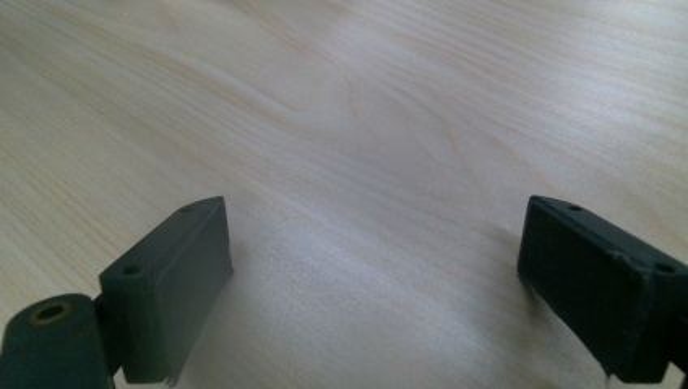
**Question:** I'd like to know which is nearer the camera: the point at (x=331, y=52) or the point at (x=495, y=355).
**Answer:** the point at (x=495, y=355)

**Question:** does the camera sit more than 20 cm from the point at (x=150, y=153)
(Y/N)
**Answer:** N

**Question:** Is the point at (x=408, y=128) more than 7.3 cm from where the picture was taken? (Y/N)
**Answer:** Y

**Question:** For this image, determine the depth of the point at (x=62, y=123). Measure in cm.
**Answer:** Its depth is about 12.6 cm.

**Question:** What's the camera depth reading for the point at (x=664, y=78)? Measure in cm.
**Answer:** 13.5 cm, roughly.

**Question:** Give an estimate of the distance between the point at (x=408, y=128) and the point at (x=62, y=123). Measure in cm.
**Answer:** The distance is about 12.4 cm.

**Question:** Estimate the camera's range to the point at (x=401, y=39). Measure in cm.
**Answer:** About 14.6 cm.

